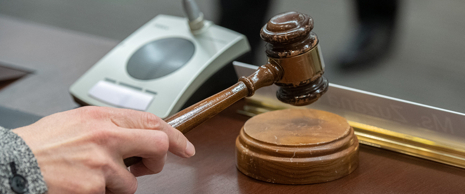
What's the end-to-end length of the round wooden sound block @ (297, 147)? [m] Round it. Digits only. 0.11
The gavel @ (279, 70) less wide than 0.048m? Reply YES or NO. NO
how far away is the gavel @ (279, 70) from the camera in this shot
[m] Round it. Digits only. 0.55
